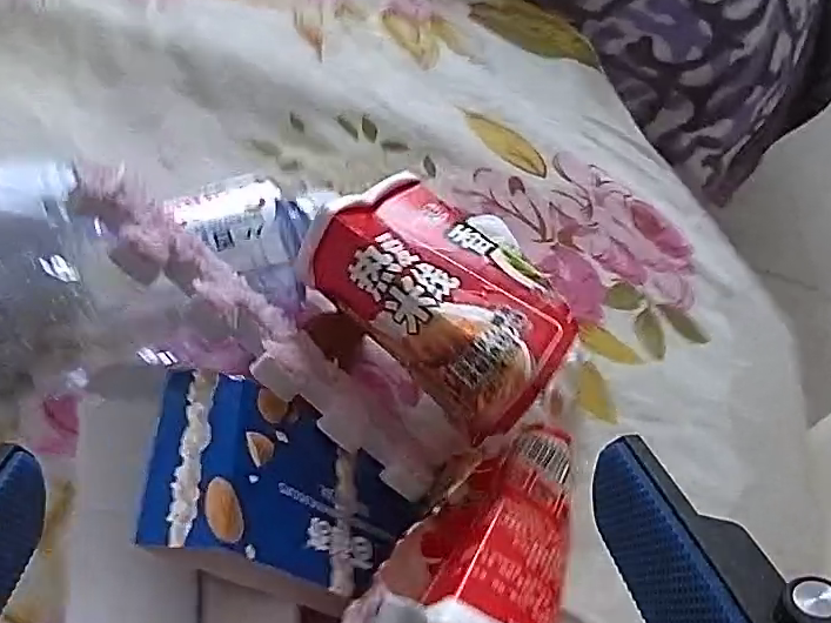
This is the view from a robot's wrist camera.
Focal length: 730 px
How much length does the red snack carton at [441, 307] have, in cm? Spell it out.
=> Eight centimetres
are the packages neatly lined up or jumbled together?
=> jumbled together
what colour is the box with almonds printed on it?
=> the box with the almonds on it is blue.
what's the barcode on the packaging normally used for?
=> scanning at a checkout
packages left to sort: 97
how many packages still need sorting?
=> there are 97 packages left to sort.
